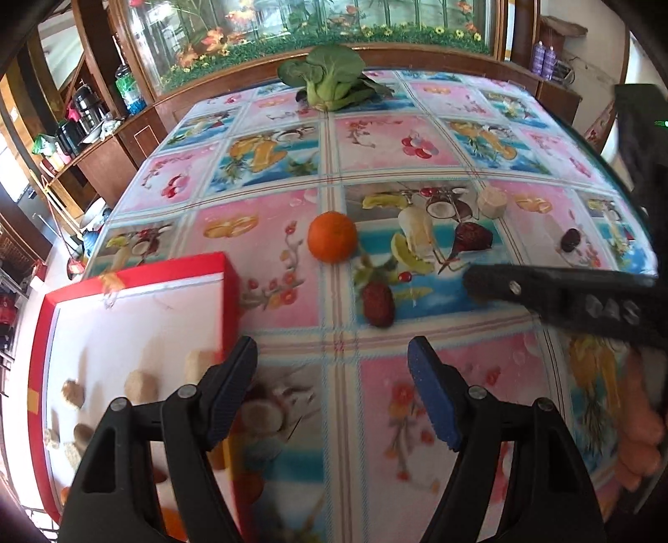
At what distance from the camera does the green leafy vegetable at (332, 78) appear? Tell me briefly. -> 26.8 cm or so.
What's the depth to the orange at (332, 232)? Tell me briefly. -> 15.4 cm.
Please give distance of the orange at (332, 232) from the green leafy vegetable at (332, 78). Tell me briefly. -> Best guess: 26.2 cm.
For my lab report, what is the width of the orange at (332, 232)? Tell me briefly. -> Around 3.1 cm, I'd say.
